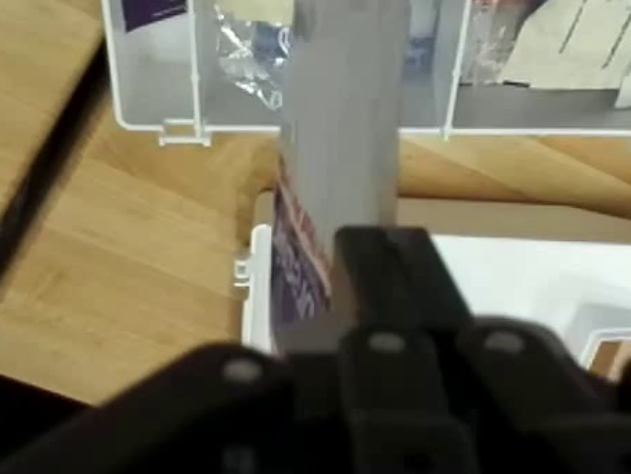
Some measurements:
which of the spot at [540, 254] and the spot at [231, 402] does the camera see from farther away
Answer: The spot at [540, 254].
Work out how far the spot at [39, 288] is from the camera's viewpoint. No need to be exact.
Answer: 51 cm.
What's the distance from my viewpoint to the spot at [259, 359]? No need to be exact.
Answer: 12 cm.
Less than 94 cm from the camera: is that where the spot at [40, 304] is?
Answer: Yes.
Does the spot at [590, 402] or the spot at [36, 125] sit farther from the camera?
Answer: The spot at [36, 125].
